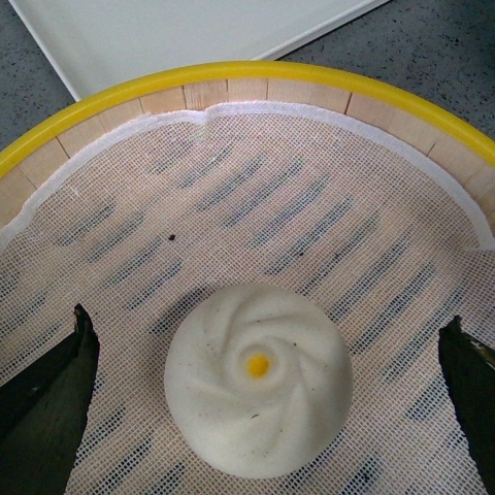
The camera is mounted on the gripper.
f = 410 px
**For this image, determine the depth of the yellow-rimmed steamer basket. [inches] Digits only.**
6.0

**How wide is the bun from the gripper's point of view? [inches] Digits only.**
2.1

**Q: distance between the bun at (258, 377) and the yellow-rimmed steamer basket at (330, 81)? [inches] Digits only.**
4.4

